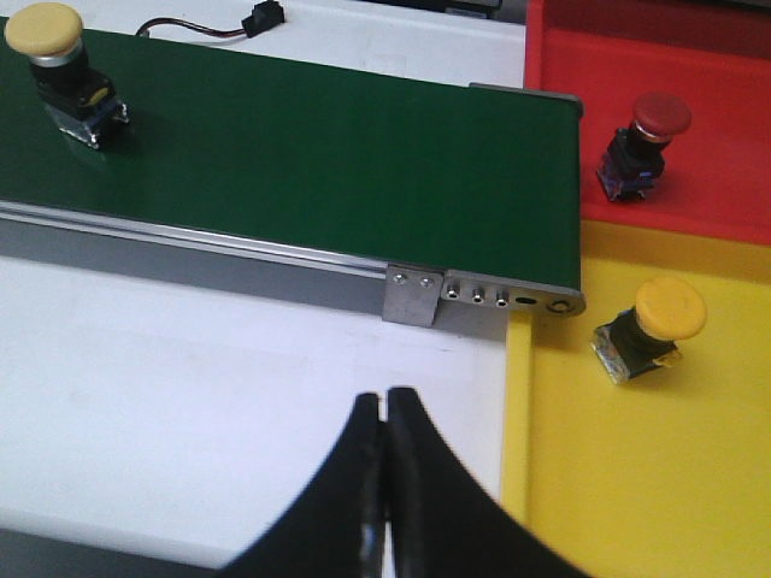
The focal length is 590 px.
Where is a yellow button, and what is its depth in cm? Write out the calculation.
Pixel: (670, 307)
Endpoints: (635, 308), (705, 308)
Size in pixels = 705 - 635 = 70 px
True size ≈ 3.7 cm
Depth = focal length × true size / size in pixels = 590 × 3.7 / 70 = 31.2 cm
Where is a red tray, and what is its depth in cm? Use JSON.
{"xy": [600, 51], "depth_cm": 54.0}
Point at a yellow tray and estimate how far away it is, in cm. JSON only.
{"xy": [641, 476], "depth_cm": 35.0}
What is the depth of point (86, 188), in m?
0.35
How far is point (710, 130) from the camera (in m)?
0.49
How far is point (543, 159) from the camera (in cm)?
38.1
